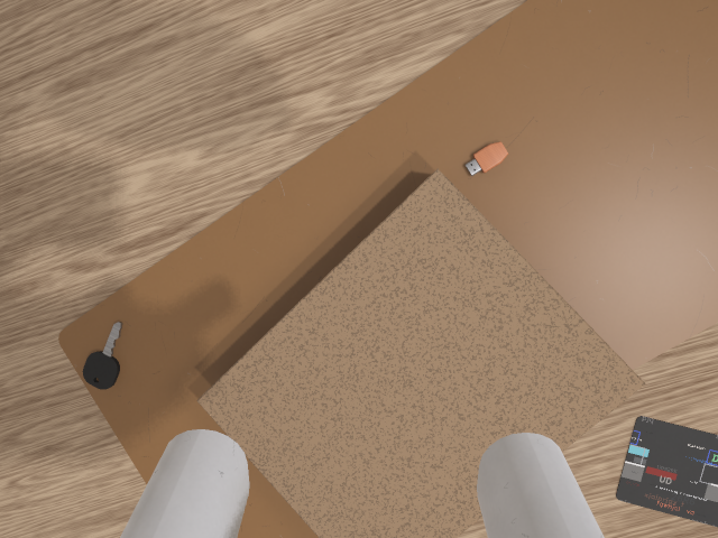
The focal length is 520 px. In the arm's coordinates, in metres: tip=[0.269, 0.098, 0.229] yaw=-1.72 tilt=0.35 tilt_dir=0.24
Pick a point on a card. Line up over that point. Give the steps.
Card: at (671, 471)
Where the gripper would land: (415, 308)
Error right in the image ≈ 0.151 m
Error up in the image ≈ -0.098 m
Image right, in the arm's axes = (cos(yaw), sin(yaw)) = (cos(-1.72), sin(-1.72)) = (-0.149, -0.989)
Image up, in the arm's axes = (-sin(yaw), cos(yaw)) = (0.989, -0.149)
Move = error right × image right + error up × image up = 0.151 × (-0.149, -0.989) + (-0.098) × (0.989, -0.149) = (-0.119, -0.135) m
Target = tip + move = (0.269, 0.098) + (-0.119, -0.135) = (0.150, -0.037) m
Distance to move = √((-0.119)² + (-0.135)²) = 0.180 m
Lined up before moving (within 0.02 m)? 0.180 ≥ 0.02, so no
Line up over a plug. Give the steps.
Plug: at (487, 158)
Where the gripper would land: (415, 308)
Error right in the image ≈ 0.039 m
Error up in the image ≈ 0.088 m
Image right, in the arm's axes = (cos(yaw), sin(yaw)) = (cos(-1.72), sin(-1.72)) = (-0.149, -0.989)
Image up, in the arm's axes = (-sin(yaw), cos(yaw)) = (0.989, -0.149)
Move = error right × image right + error up × image up = 0.039 × (-0.149, -0.989) + 0.088 × (0.989, -0.149) = (0.081, -0.052) m
Target = tip + move = (0.269, 0.098) + (0.081, -0.052) = (0.350, 0.046) m
Distance to move = √(0.081² + (-0.052)²) = 0.096 m
Lined up before moving (within 0.02 m)? 0.096 ≥ 0.02, so no
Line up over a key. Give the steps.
Key: at (103, 363)
Where the gripper would land: (415, 308)
Error right in the image ≈ -0.214 m
Error up in the image ≈ -0.048 m
Image right, in the arm's axes = (cos(yaw), sin(yaw)) = (cos(-1.72), sin(-1.72)) = (-0.149, -0.989)
Image up, in the arm's axes = (-sin(yaw), cos(yaw)) = (0.989, -0.149)
Move = error right × image right + error up × image up = -0.214 × (-0.149, -0.989) + (-0.048) × (0.989, -0.149) = (-0.016, 0.219) m
Target = tip + move = (0.269, 0.098) + (-0.016, 0.219) = (0.253, 0.317) m
Distance to move = √((-0.016)² + 0.219²) = 0.220 m
Lined up before moving (within 0.02 m)? 0.220 ≥ 0.02, so no
